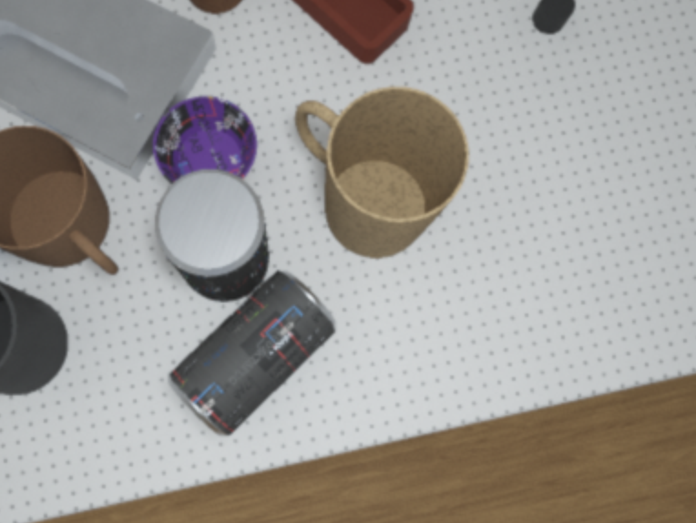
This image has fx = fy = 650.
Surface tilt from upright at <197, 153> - 90 deg
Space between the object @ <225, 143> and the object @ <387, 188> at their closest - 3 cm
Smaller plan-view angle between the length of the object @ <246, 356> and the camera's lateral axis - 45 deg
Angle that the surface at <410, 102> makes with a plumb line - 1 deg
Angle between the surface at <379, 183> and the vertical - 90 deg
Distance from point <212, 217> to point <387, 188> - 18 cm
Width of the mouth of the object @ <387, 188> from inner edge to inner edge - 9 cm
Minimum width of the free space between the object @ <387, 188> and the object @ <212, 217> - 5 cm
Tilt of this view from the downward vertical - 14 deg
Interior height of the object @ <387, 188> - 11 cm
